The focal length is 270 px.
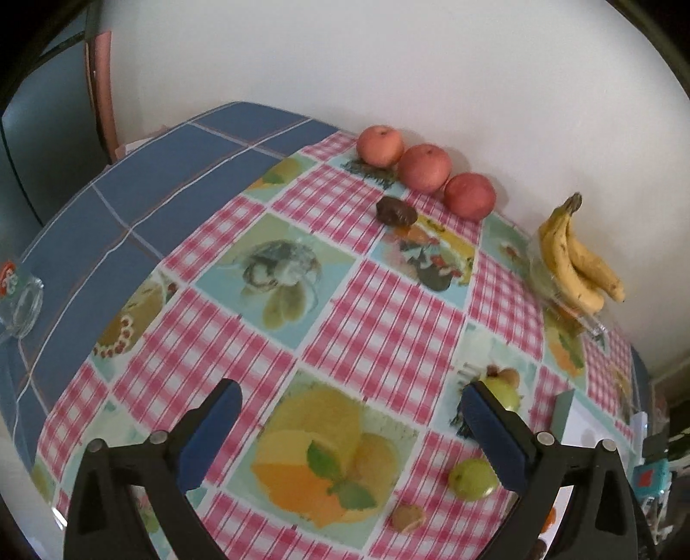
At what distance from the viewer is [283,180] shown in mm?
303

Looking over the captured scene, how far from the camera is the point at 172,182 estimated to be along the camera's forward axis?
26.9cm

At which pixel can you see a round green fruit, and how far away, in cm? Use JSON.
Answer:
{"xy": [472, 478], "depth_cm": 15.6}

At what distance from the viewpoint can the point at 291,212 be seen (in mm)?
279

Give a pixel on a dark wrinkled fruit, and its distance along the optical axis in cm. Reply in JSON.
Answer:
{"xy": [396, 212], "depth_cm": 27.2}

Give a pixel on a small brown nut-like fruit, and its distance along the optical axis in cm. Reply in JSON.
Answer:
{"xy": [407, 518], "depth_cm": 14.3}

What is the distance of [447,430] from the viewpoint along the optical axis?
0.203m

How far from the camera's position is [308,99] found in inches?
15.57

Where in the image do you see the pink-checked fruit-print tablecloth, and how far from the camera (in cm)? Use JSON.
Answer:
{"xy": [378, 310], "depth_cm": 24.5}

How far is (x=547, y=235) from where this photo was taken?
0.897 ft

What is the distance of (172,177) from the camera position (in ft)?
0.899

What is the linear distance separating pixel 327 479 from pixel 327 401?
0.063m

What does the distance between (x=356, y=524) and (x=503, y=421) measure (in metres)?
0.157

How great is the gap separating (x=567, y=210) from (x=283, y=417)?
40.7cm

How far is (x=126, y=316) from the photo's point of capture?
180 millimetres

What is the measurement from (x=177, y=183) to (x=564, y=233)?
515 mm

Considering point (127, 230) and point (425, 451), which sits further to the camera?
point (127, 230)

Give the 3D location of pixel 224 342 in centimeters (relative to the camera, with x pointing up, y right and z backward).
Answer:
(-3.2, -10.1, -19.7)

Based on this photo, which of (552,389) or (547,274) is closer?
(552,389)

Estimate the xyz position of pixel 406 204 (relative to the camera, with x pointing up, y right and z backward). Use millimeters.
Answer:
(113, 66, -285)
